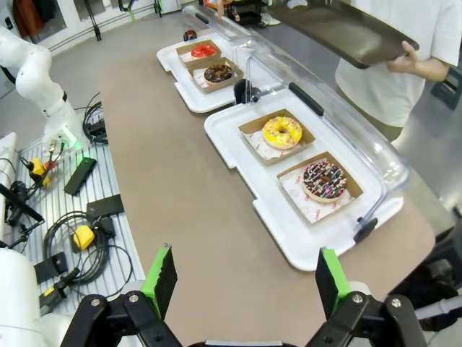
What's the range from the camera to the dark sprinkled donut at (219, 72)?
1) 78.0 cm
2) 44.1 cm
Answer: 1
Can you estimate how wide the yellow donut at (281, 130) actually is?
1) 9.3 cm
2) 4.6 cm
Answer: 1
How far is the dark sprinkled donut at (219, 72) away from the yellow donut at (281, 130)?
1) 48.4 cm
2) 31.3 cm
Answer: 2
